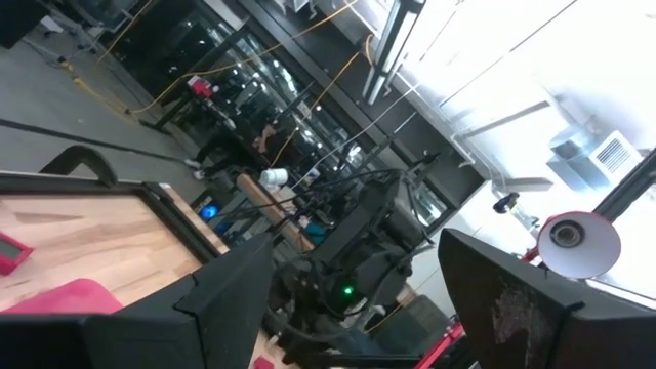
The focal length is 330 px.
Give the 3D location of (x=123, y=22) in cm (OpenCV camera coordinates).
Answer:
(-285.4, -229.0, 453.1)

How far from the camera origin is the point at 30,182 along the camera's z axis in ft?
1.472

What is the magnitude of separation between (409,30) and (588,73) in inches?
49.73

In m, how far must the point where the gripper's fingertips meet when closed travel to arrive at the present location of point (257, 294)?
0.037

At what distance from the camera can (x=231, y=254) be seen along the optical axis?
0.084 meters

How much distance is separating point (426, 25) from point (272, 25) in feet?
7.140

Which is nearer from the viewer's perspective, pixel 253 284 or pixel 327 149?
pixel 253 284

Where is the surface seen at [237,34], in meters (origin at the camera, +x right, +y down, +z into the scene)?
(-1.250, -2.065, 4.440)

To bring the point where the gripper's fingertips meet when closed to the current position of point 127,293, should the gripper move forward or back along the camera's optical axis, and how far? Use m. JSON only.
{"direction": "forward", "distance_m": 0.343}

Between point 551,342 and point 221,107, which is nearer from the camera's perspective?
point 551,342

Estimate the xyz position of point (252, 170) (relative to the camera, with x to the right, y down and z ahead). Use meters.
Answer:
(-0.946, -0.210, 4.054)

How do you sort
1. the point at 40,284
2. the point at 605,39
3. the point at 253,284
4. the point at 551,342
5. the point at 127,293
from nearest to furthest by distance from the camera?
the point at 551,342 < the point at 253,284 < the point at 40,284 < the point at 127,293 < the point at 605,39

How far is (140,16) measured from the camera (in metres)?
4.564

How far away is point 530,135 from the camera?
3.227 meters

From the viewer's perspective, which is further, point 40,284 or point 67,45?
point 67,45

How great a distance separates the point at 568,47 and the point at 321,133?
8.586 feet

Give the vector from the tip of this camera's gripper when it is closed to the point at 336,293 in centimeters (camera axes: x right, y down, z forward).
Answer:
(-0.1, 12.7, 34.8)

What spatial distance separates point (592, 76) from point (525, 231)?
2348 mm

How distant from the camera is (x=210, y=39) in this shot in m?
4.485

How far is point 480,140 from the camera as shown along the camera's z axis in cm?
402.1

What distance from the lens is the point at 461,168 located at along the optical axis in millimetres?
4392

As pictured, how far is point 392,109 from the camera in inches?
173.96

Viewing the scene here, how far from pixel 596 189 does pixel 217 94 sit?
4.078 m

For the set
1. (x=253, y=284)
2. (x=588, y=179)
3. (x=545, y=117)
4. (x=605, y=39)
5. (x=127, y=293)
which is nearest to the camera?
(x=253, y=284)

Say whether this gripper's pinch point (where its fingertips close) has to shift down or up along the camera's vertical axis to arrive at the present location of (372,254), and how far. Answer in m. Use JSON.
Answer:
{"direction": "down", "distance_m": 0.068}

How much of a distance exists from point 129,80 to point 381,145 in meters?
3.543

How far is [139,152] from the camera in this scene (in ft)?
11.539
